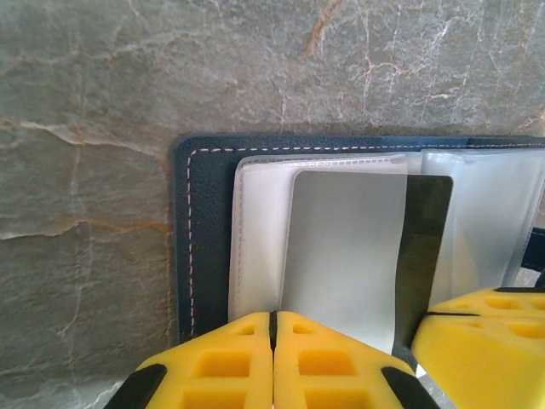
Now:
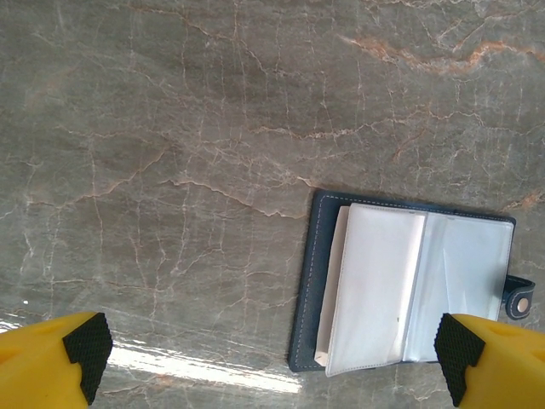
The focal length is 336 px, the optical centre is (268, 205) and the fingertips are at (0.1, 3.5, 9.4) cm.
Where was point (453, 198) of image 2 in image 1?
[435, 124]
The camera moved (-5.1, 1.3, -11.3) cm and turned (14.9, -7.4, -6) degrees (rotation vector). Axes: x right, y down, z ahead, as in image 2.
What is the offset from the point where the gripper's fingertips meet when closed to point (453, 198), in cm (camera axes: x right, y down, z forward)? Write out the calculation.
Match in image 1: (435, 124)
Lens distortion: small
Corrected for the turn = (435, 124) rotated by (-14.9, 7.4, 6) degrees = (492, 231)
Parallax in x = 492 - 453 = 39 px
Pixels from centre = 492 - 268 = 224 px
Depth = (focal length × move right - pixels from centre × move ahead) / parallax = (336 × (-5.1) - 224 × (-11.3)) / 39 = (-1713.6 - (-2531.2)) / 39 = 817.6 / 39 = 21.0 cm
Right of the camera ≈ 11.7 cm
Down from the camera ≈ -0.5 cm
From the fingertips = (right, down, depth) - fingertips = (11.7, -0.5, 21.0) - (0.1, 3.5, 9.4) = (11.6, -4.0, 11.6) cm
Is that point where the fingertips would close? no
